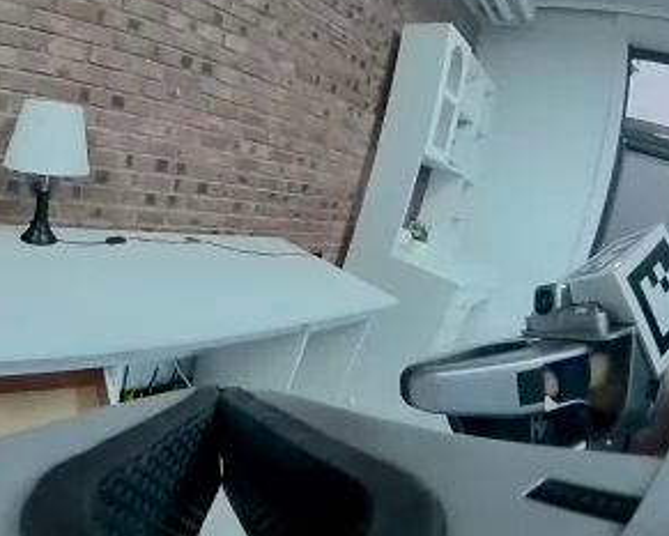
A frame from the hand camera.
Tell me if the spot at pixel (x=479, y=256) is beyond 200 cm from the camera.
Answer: yes
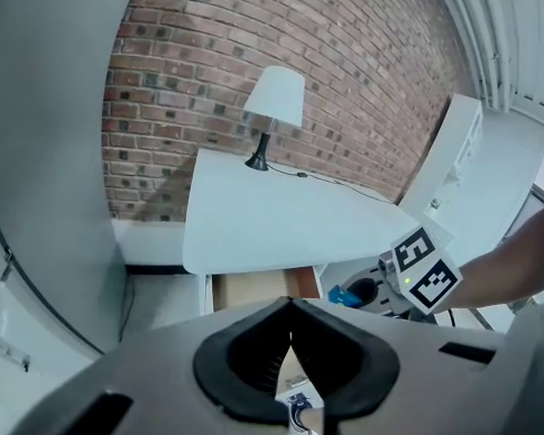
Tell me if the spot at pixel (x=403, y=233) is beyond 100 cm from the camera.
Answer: no
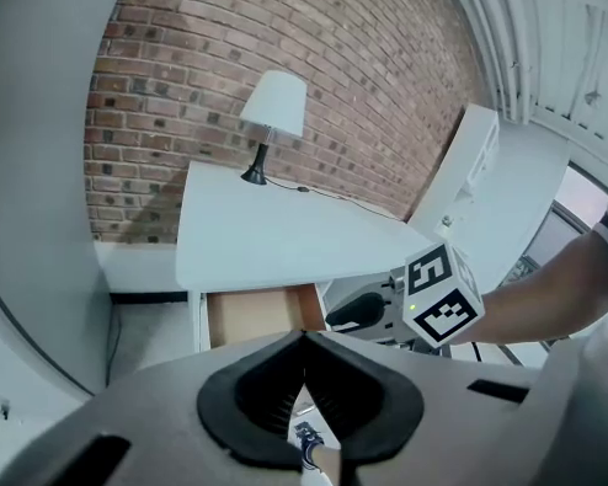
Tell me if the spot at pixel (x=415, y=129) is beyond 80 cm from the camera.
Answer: yes
